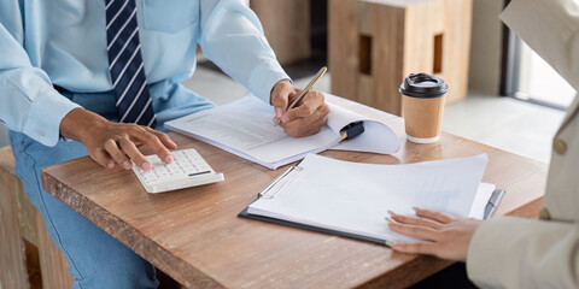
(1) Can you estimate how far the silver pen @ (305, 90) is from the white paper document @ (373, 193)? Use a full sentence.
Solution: Going straight from the white paper document @ (373, 193) to the silver pen @ (305, 90) covers 32.6 cm.
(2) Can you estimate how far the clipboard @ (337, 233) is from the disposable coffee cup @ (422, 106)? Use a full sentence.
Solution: Going straight from the disposable coffee cup @ (422, 106) to the clipboard @ (337, 233) covers 35.1 cm.
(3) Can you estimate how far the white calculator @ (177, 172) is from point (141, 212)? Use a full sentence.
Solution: Going straight from point (141, 212) to the white calculator @ (177, 172) covers 10.7 cm.
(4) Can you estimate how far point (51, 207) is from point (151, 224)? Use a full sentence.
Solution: Going straight from point (151, 224) to point (51, 207) covers 36.6 cm.
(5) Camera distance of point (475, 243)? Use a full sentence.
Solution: Point (475, 243) has a depth from the camera of 140.6 cm.
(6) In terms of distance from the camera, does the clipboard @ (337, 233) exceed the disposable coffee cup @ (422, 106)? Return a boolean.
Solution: false
